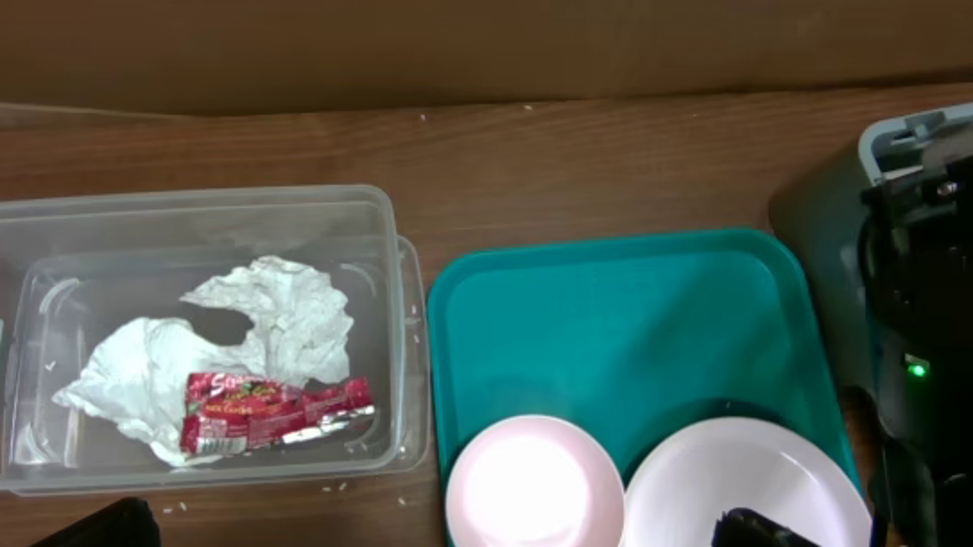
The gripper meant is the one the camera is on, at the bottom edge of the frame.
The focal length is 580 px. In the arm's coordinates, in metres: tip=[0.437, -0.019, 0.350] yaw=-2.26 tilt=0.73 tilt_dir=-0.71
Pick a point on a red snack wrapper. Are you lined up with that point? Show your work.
Red snack wrapper: pixel (249, 413)
Where the gripper would land, going straight down: (427, 499)
Error right in the image ≈ -0.129 m
Error up in the image ≈ 0.059 m
Image right, in the arm's axes = (cos(yaw), sin(yaw)) = (cos(-2.26), sin(-2.26)) = (-0.636, -0.772)
Image up, in the arm's axes = (-sin(yaw), cos(yaw)) = (0.772, -0.636)
Move = error right · image right + error up · image up = -0.129 · (-0.636, -0.772) + 0.059 · (0.772, -0.636) = (0.128, 0.062) m
New position = tip + move = (0.437, -0.019) + (0.128, 0.062) = (0.565, 0.043) m
Length of the move = √(0.128² + 0.062²) = 0.142 m
Lined up (within 0.02 m)? 0.142 ≥ 0.02, so no
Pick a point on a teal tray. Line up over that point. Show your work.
Teal tray: pixel (633, 334)
Where the gripper would land, going straight down: (427, 499)
Error right in the image ≈ 0.164 m
Error up in the image ≈ 0.127 m
Image right, in the arm's axes = (cos(yaw), sin(yaw)) = (cos(-2.26), sin(-2.26)) = (-0.636, -0.772)
Image up, in the arm's axes = (-sin(yaw), cos(yaw)) = (0.772, -0.636)
Move = error right · image right + error up · image up = 0.164 · (-0.636, -0.772) + 0.127 · (0.772, -0.636) = (-0.006, -0.207) m
New position = tip + move = (0.437, -0.019) + (-0.006, -0.207) = (0.431, -0.226) m
Length of the move = √((-0.006)² + (-0.207)²) = 0.207 m
Lined up before the move (within 0.02 m)? 0.207 ≥ 0.02, so no
